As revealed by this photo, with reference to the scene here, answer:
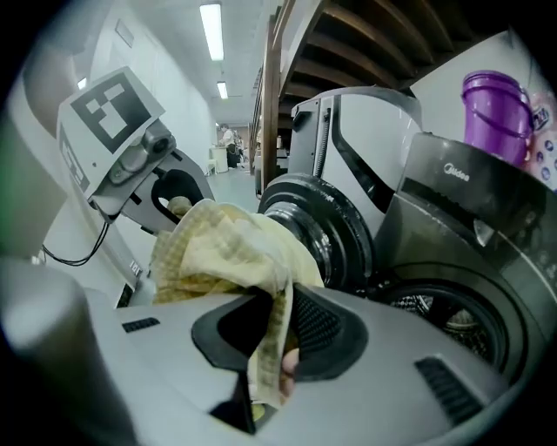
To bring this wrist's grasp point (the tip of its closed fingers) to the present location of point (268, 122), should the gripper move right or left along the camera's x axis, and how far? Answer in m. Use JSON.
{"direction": "left", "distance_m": 0.141}

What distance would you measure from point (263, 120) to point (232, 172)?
106.11 inches

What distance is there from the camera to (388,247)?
255 millimetres

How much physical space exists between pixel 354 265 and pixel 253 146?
311.9 centimetres

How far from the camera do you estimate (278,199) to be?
1.328 feet

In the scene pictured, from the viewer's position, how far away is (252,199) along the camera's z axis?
197.7 centimetres

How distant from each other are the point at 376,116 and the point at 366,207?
1.110 feet

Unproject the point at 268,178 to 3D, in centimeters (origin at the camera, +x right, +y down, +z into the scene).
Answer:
(-16.9, -48.2, 146.1)

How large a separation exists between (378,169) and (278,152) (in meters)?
1.411

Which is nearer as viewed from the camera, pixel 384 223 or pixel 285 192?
pixel 384 223

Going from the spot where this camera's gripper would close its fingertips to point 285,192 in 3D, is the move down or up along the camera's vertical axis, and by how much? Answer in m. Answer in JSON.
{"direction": "up", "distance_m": 0.132}

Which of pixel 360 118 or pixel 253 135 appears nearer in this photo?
pixel 360 118

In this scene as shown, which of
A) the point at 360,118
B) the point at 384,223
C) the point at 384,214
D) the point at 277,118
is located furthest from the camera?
the point at 277,118

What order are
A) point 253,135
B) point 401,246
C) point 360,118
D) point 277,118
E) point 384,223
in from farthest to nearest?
point 253,135 → point 277,118 → point 360,118 → point 384,223 → point 401,246

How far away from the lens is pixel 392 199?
0.779 ft

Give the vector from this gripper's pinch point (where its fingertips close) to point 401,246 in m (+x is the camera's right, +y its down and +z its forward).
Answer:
(0.260, 0.003, 0.114)

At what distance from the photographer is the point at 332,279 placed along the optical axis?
31.8cm

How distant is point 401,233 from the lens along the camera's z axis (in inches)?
8.67

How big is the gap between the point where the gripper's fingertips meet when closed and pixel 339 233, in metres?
0.216

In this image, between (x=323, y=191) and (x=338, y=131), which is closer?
(x=323, y=191)

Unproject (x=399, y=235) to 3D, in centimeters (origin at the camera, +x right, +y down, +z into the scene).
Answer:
(24.9, 3.4, 22.7)

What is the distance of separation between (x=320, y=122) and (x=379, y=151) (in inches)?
11.47

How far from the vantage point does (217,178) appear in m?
3.058

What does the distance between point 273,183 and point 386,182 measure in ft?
1.343

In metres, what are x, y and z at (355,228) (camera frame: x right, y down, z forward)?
(0.152, 0.018, 0.255)

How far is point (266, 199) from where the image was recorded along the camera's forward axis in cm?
46.2

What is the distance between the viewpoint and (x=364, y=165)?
0.418 m
